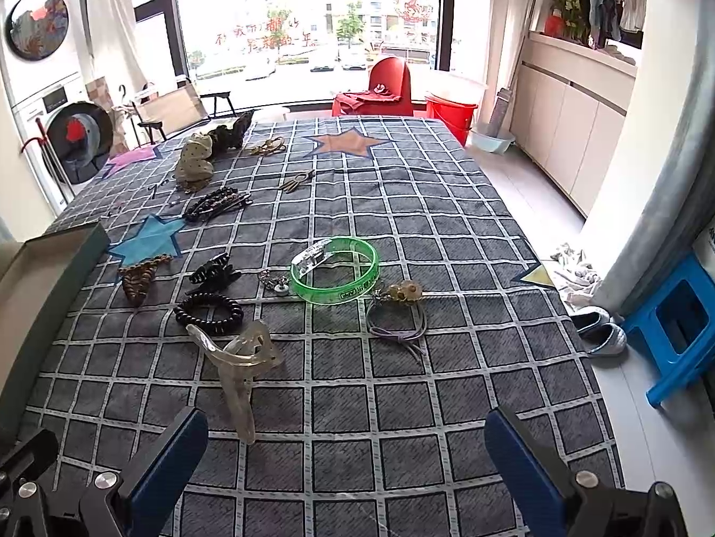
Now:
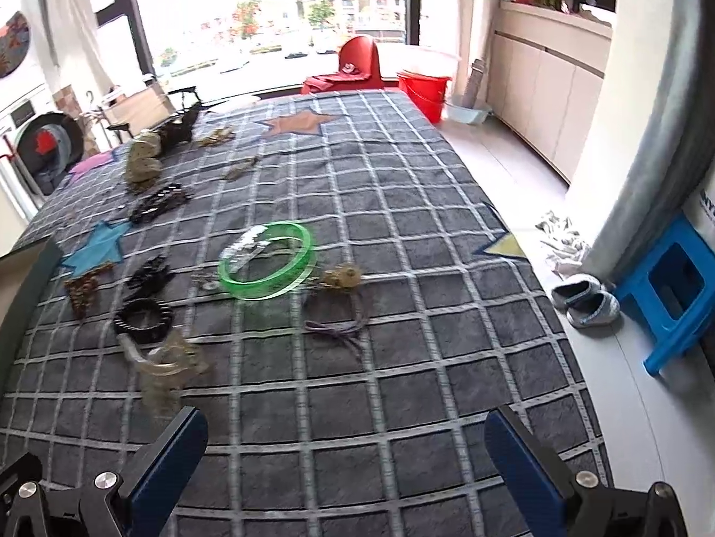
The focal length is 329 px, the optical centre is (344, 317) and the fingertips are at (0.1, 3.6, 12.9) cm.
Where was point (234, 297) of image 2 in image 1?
[304, 301]
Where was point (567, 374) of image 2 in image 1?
[587, 386]
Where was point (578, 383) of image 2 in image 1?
[596, 394]
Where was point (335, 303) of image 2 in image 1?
[397, 313]
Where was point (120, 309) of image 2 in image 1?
[182, 301]
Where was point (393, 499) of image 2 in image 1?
[449, 482]
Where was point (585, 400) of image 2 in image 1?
[601, 408]
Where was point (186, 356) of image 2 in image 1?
[267, 349]
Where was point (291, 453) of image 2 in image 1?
[362, 441]
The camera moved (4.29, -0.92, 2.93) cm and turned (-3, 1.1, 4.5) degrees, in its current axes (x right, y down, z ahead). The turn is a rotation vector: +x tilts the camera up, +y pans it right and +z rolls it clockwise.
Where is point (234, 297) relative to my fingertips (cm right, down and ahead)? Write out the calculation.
Match in image 1: (304, 301)
Lens distortion: small
With the camera's turn undone = (304, 301) rotated by (3, -1.1, -4.5) degrees = (296, 287)
Shift in x = 296 - 234 = 62 px
Pixels from centre = 296 - 344 = -48 px
Depth = (focal length × move right - pixels from centre × move ahead) / shift = (329 × 4.29 - (-48) × 2.93) / 62 = (1411.41 - (-140.64)) / 62 = 1552.05 / 62 = 25.0 cm
Right of the camera ≈ -8.7 cm
Down from the camera ≈ -1.5 cm
Offset = (right, down, depth) - fingertips = (-8.7, -1.5, 25.0) - (0.1, 3.6, 12.9) = (-8.8, -5.1, 12.1) cm
Would the fingertips close on that exact spot? no
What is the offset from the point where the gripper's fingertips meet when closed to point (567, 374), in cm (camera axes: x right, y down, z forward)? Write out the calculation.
Match in image 1: (587, 386)
Lens distortion: too large to triangulate
Depth ≈ 17.8 cm
Right of the camera ≈ 14.7 cm
Down from the camera ≈ 3.8 cm
Offset = (right, down, depth) - fingertips = (14.7, 3.8, 17.8) - (0.1, 3.6, 12.9) = (14.6, 0.2, 4.9) cm
Would the fingertips close on that exact spot? no
